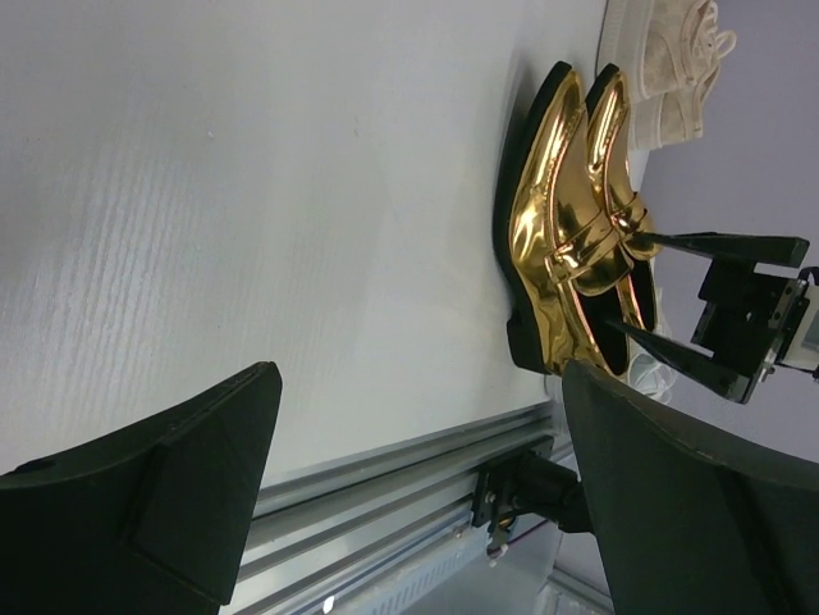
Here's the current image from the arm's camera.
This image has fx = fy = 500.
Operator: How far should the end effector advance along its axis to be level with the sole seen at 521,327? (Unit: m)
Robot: 0.213 meters or so.
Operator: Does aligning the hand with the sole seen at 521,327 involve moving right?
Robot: Yep.
